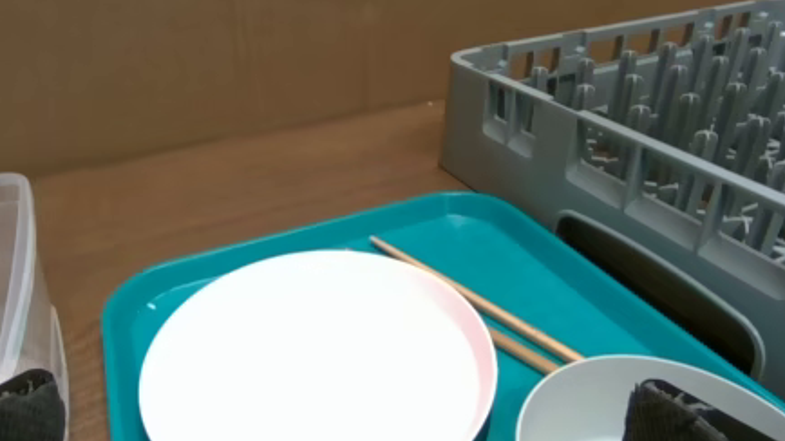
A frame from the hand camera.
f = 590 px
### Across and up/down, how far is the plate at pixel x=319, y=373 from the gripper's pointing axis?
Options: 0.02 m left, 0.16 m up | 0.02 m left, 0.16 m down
0.02 m left, 0.16 m down

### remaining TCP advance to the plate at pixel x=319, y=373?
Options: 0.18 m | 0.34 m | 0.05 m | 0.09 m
0.18 m

